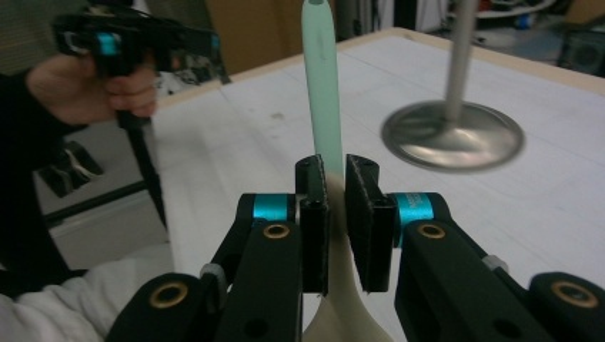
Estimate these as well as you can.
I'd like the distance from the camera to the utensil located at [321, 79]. ~0.129 m
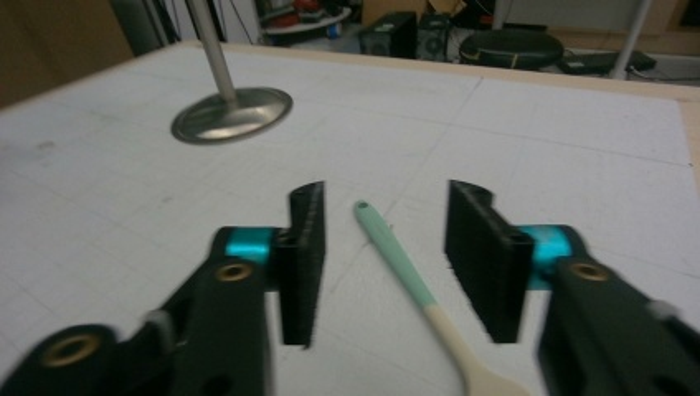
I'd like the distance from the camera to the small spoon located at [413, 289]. ~0.218 m
